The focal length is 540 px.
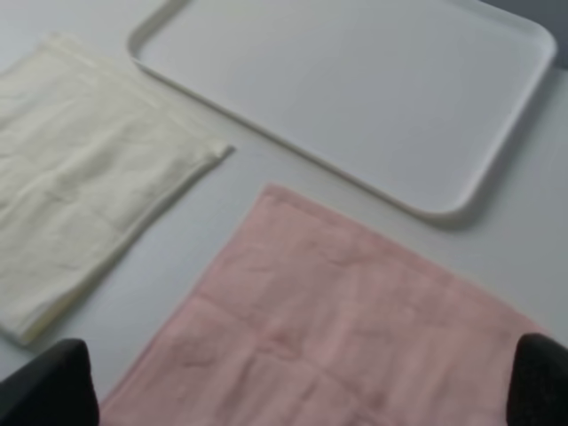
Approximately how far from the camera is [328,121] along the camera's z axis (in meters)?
0.48

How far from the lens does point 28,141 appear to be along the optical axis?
1.566 ft

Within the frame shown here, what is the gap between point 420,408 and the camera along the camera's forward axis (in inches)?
14.20

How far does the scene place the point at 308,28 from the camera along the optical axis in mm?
527

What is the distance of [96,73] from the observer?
0.51 metres

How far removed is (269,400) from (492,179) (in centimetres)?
24.8

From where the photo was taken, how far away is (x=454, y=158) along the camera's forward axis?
0.46 meters

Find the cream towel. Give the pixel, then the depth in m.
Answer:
[80, 169], 0.461 m

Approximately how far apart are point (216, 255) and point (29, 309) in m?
0.14

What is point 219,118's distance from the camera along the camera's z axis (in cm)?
48.5

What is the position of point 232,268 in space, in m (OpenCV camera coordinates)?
(-0.041, 0.041, 0.413)

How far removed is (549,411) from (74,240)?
398mm

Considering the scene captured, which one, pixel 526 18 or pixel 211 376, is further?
pixel 526 18

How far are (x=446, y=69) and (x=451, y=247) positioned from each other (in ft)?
0.58

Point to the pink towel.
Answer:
[338, 327]

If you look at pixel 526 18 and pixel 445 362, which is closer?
pixel 445 362

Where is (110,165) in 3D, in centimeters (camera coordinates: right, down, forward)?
(-15.1, -4.2, 46.7)

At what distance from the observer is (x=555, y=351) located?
105 mm
